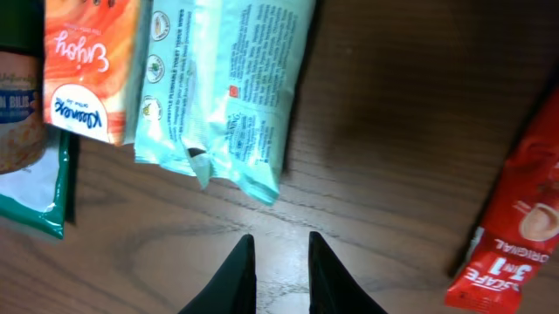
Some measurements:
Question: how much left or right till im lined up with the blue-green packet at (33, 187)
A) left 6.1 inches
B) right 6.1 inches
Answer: A

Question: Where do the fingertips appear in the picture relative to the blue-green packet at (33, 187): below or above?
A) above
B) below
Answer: B

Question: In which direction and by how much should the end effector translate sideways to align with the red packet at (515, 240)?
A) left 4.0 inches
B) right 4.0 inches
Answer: B

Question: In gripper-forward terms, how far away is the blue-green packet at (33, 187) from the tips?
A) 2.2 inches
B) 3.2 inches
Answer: B

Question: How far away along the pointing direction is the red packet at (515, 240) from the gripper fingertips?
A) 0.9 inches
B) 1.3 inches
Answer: A

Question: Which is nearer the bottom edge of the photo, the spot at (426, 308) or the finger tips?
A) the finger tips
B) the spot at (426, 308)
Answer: B

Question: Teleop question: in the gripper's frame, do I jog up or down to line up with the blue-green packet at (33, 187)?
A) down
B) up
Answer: A

